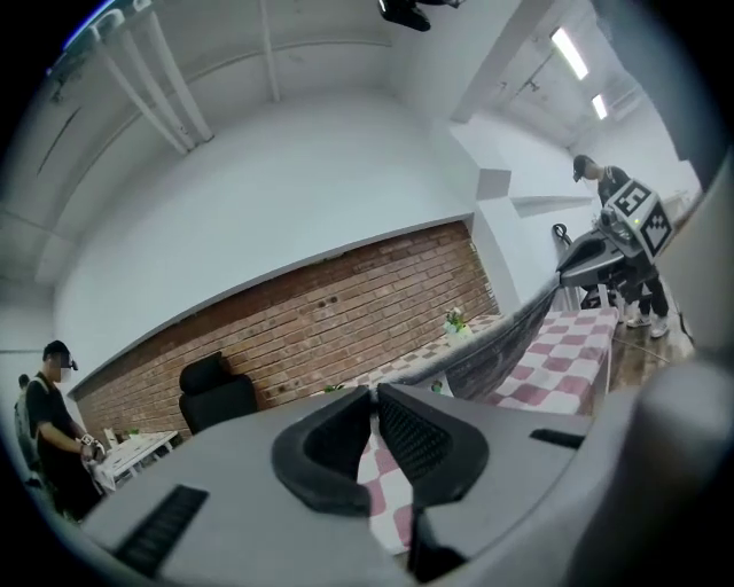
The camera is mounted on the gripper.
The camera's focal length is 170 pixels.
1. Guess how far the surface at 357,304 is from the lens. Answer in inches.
37.8 inches.
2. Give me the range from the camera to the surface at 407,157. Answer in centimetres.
99.8 centimetres.
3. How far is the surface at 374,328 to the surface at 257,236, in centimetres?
80.2 centimetres.
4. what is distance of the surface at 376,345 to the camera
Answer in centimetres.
94.8 centimetres.
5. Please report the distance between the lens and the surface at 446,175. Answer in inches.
40.8 inches.
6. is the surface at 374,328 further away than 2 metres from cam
No.
